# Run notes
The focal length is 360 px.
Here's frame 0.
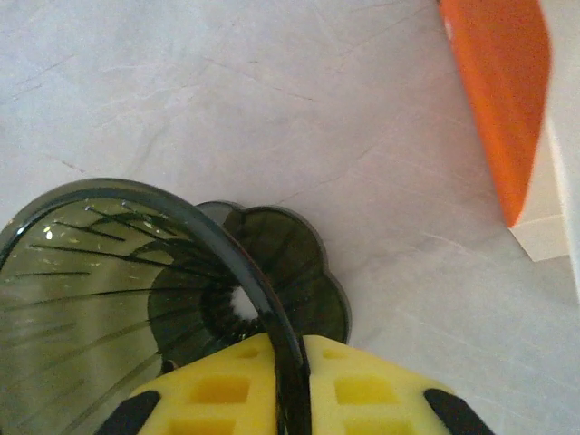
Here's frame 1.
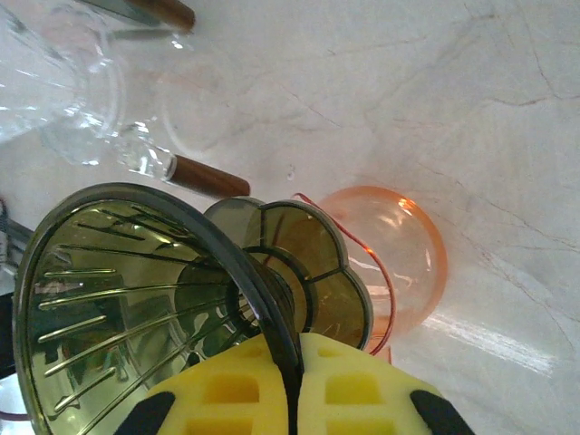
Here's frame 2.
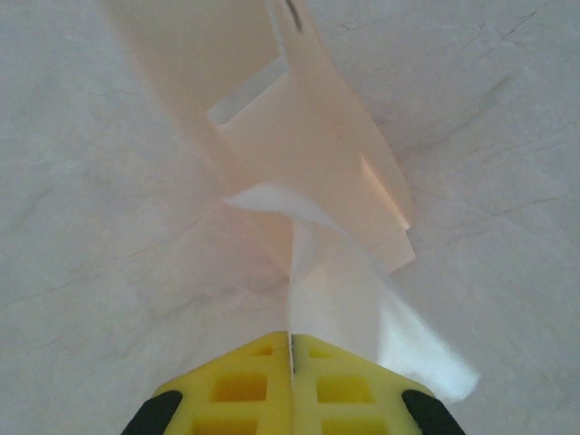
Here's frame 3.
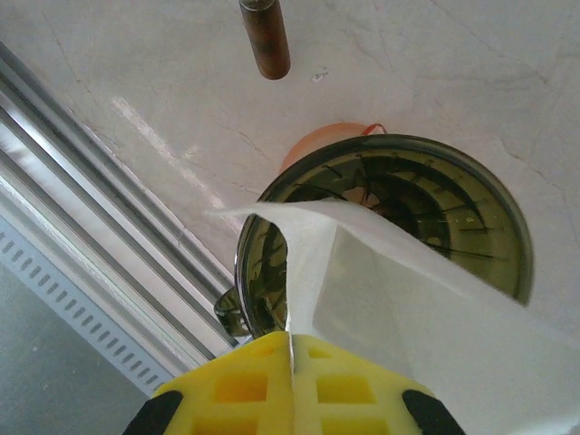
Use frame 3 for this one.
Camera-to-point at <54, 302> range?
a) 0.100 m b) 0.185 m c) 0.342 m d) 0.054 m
c) 0.342 m

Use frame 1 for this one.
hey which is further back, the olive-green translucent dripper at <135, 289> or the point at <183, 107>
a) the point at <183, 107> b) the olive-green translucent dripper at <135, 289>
a) the point at <183, 107>

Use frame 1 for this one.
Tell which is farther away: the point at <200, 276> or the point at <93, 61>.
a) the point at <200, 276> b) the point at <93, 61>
b) the point at <93, 61>

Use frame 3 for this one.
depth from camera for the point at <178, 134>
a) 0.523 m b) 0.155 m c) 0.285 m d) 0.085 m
c) 0.285 m

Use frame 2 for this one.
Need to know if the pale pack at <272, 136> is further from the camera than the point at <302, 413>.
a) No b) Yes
b) Yes

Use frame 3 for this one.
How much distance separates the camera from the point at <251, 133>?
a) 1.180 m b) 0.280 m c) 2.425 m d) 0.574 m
b) 0.280 m

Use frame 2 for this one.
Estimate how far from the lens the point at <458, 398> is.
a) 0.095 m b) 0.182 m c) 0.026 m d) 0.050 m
b) 0.182 m

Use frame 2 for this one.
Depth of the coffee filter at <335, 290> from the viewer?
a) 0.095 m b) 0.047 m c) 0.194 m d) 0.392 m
c) 0.194 m

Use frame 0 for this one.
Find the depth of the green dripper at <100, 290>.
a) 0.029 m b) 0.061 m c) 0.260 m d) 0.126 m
d) 0.126 m

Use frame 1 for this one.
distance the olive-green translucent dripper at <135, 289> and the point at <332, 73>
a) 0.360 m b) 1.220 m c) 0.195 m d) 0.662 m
c) 0.195 m

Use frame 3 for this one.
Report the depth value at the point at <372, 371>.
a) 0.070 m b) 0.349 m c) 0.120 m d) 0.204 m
a) 0.070 m

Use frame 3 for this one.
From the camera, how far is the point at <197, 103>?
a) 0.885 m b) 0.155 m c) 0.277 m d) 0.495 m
c) 0.277 m

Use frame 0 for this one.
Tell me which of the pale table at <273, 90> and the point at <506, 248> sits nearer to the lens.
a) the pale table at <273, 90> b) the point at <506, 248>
b) the point at <506, 248>

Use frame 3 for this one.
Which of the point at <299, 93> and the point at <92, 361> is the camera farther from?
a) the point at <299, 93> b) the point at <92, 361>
b) the point at <92, 361>

